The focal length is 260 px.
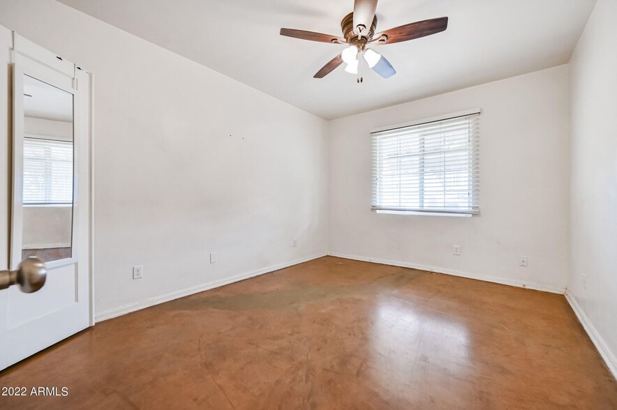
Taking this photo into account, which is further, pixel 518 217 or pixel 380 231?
pixel 380 231

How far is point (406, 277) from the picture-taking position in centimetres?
341

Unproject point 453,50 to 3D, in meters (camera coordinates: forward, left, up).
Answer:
(2.56, -1.42, 1.52)

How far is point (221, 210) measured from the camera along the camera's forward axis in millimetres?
3125

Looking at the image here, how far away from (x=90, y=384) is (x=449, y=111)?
4402mm

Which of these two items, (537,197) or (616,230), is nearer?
(616,230)

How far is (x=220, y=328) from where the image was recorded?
2088mm

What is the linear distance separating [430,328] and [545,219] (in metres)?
2.08

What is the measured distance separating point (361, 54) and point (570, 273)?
3082 millimetres

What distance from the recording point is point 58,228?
6.19ft

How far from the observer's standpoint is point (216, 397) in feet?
4.44

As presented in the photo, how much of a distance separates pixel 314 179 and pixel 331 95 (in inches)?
56.3

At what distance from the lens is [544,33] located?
2.29m

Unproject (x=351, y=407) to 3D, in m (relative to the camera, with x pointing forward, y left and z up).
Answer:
(1.28, -0.21, -1.00)

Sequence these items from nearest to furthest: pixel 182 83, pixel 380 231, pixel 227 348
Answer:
pixel 227 348
pixel 182 83
pixel 380 231

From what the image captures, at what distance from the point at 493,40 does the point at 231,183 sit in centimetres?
306

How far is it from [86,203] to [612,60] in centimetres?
385

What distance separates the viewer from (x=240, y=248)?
335cm

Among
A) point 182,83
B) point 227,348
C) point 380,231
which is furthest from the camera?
point 380,231

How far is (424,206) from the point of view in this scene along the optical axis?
12.2 feet

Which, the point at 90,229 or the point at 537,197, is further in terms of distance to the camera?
the point at 537,197

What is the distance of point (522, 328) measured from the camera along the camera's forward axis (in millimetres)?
2055

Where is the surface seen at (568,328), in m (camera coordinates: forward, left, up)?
(2.06, -2.06, -0.98)
